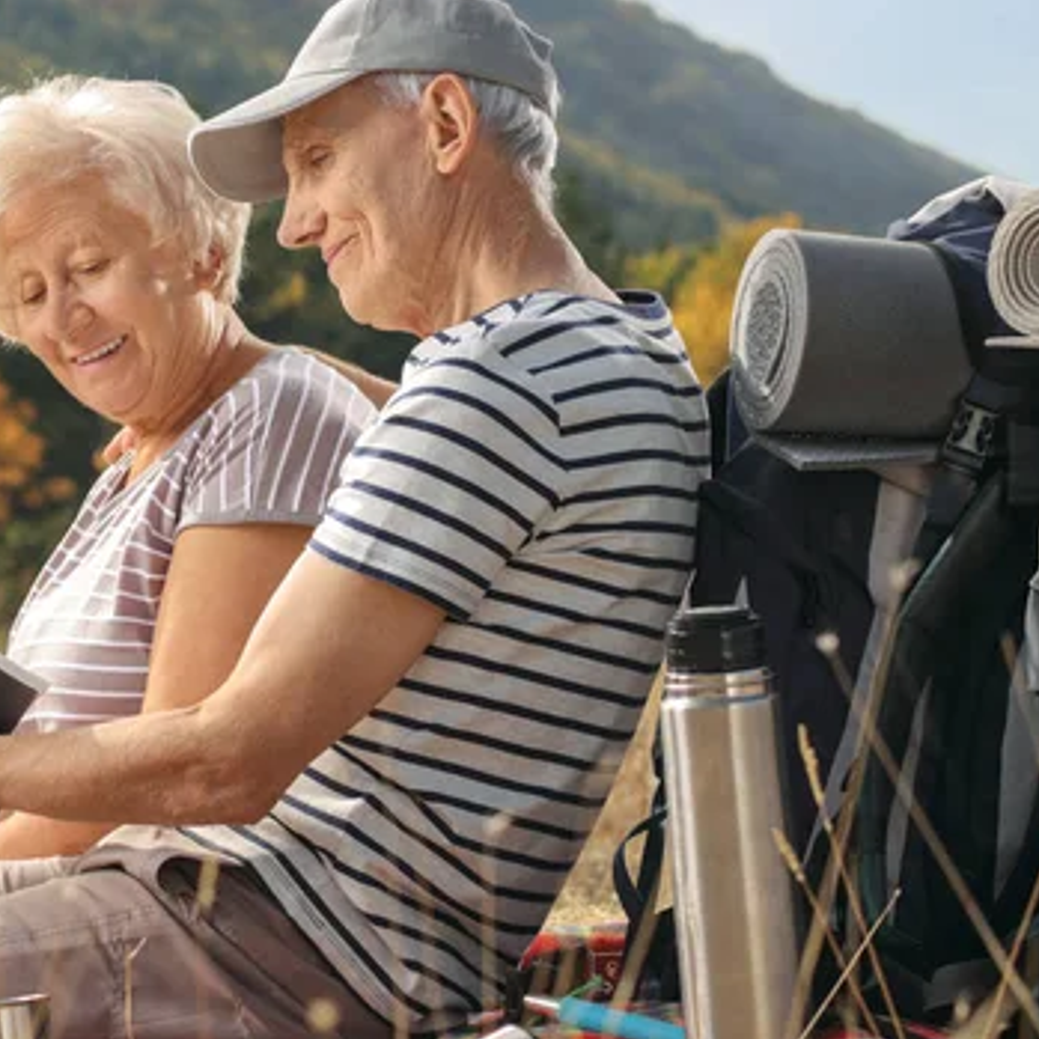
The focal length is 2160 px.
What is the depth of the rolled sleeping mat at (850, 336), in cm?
214.6
